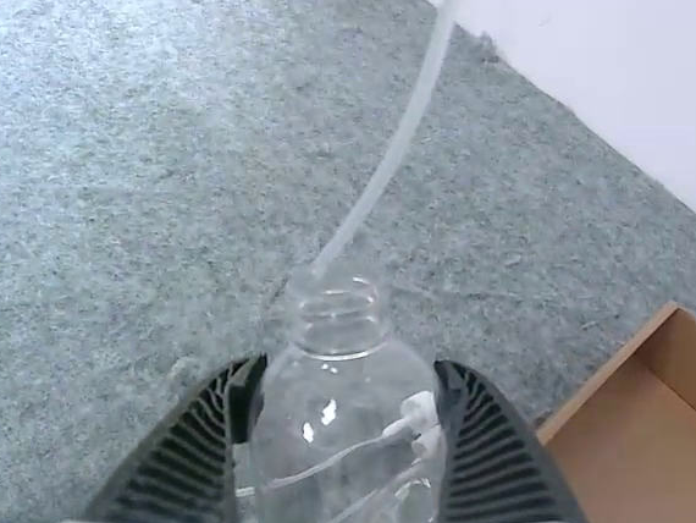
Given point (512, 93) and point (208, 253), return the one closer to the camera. point (208, 253)
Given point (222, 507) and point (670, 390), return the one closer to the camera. point (222, 507)
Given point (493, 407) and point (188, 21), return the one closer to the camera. point (493, 407)
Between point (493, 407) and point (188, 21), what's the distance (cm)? 42.3 cm
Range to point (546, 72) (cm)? 44.3 cm
